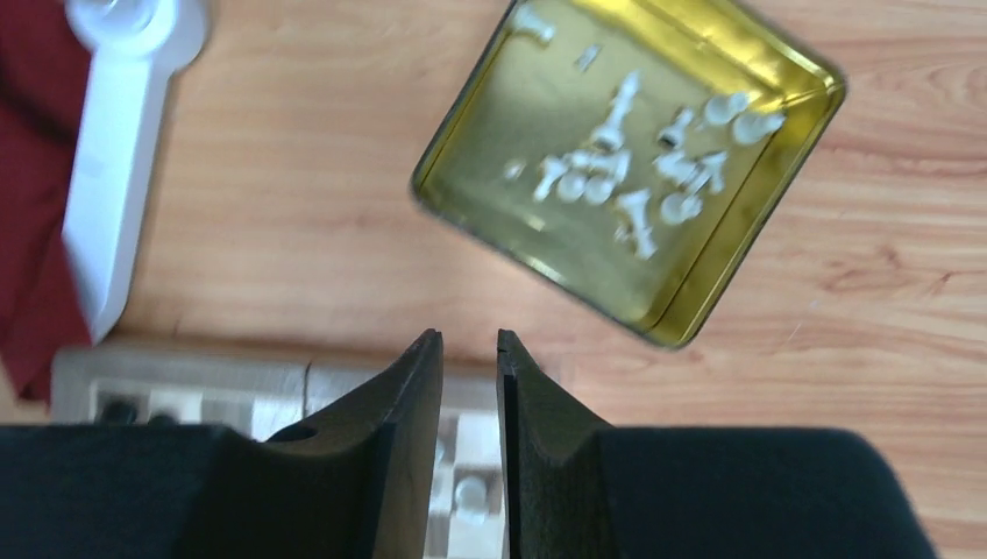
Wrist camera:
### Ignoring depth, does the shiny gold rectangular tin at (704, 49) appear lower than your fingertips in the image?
No.

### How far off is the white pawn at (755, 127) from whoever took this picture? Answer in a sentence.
The distance between the camera and the white pawn at (755, 127) comes out to 294 mm.

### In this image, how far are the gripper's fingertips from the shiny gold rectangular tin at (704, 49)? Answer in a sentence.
The separation between the fingertips and the shiny gold rectangular tin measures 251 mm.

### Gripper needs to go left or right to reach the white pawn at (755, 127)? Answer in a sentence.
Horizontally, the white pawn at (755, 127) is offset from the gripper to the right.

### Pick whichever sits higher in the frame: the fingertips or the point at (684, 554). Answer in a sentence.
In the frame, the fingertips appear higher than the point at (684, 554).

